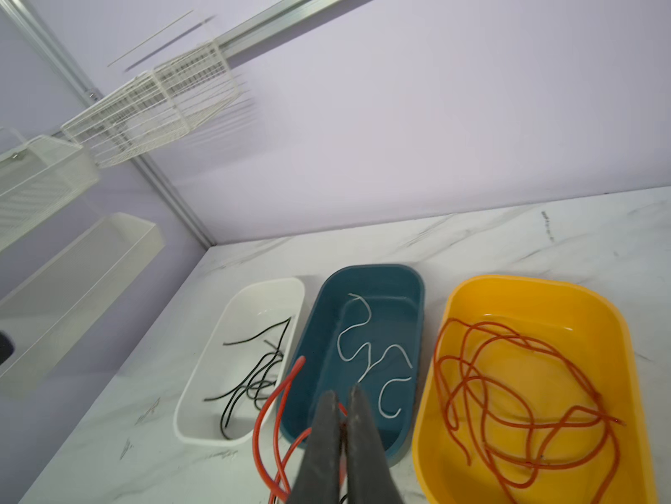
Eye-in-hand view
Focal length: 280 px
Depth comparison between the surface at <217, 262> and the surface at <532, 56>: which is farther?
the surface at <217, 262>
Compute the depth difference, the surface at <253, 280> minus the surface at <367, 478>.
59.8 cm
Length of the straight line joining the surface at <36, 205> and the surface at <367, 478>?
64.1 cm
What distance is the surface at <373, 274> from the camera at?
45.3 cm
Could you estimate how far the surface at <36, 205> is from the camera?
46.0 cm
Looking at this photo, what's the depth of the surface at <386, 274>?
44.2 cm
